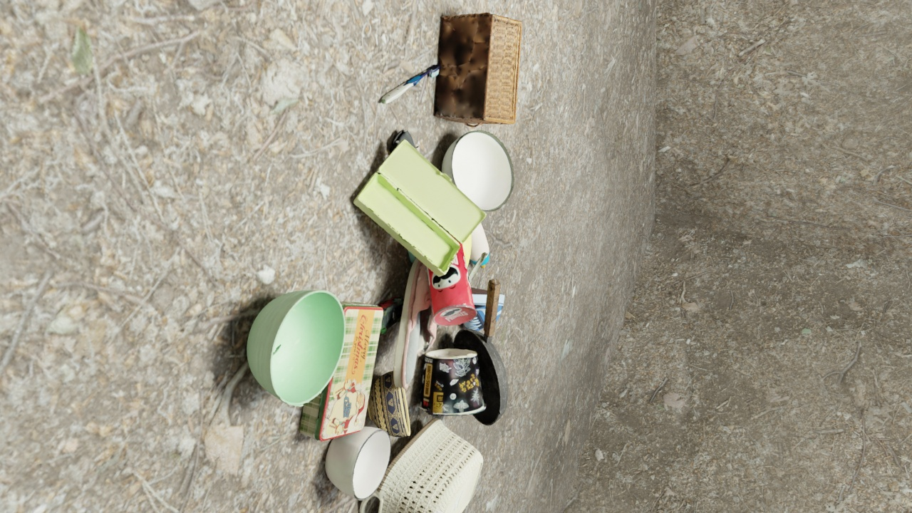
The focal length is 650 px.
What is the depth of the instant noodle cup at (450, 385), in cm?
129.4
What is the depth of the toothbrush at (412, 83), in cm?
107.2
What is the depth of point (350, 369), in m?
0.974
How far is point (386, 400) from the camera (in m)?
1.088
